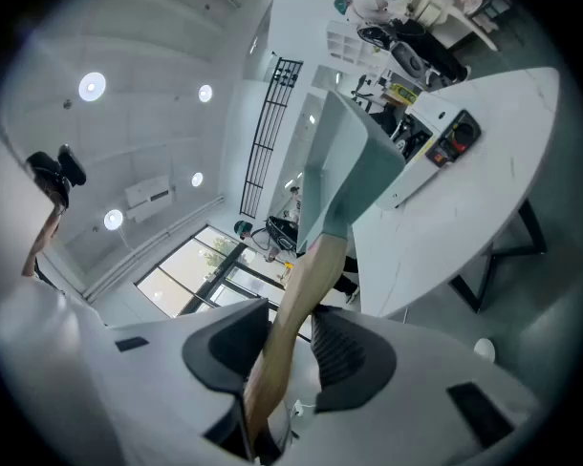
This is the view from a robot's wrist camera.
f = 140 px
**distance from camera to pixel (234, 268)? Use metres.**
Close to 4.72 meters.

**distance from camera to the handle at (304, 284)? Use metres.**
Close to 0.09 meters.

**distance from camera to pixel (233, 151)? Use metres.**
Close to 4.92 meters.

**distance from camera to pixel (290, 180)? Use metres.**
Close to 5.46 meters.

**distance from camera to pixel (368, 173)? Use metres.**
Close to 0.06 meters.

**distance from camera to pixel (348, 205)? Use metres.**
Close to 0.08 meters.

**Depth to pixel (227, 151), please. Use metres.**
The camera is 4.96 meters from pixel (227, 151).

